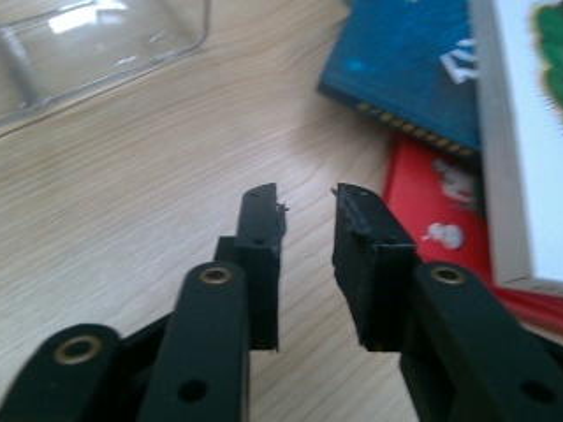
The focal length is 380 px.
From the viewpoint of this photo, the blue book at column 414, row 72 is 15.6 centimetres away.
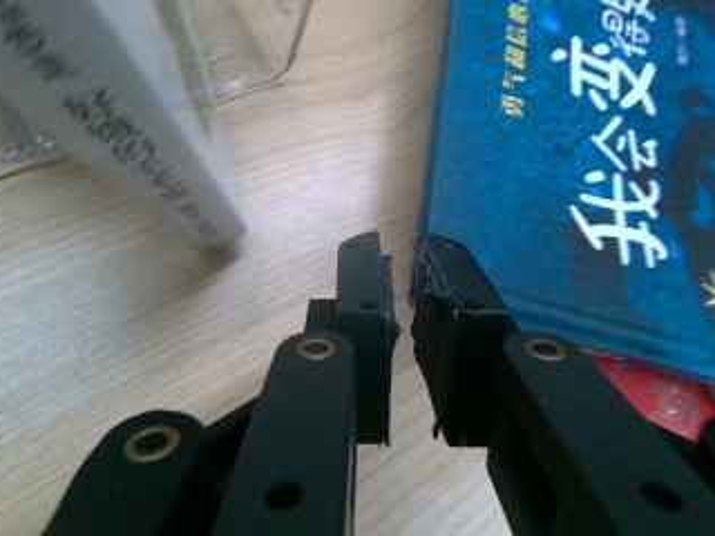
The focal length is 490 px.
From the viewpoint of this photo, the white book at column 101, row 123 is 6.5 centimetres away.
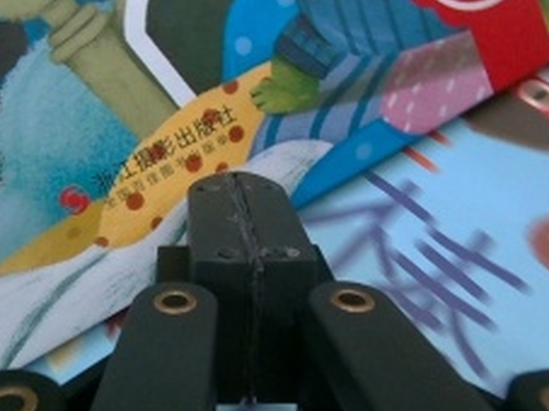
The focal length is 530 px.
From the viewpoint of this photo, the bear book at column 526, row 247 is 11.5 centimetres away.
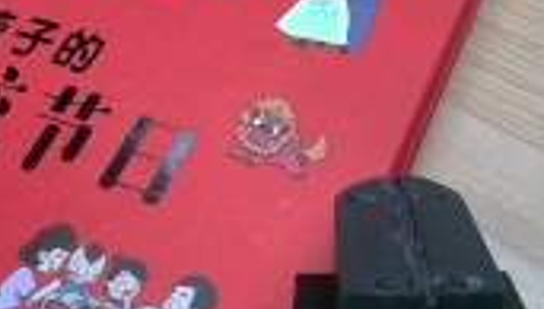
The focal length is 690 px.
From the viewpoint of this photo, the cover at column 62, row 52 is 12.8 centimetres away.
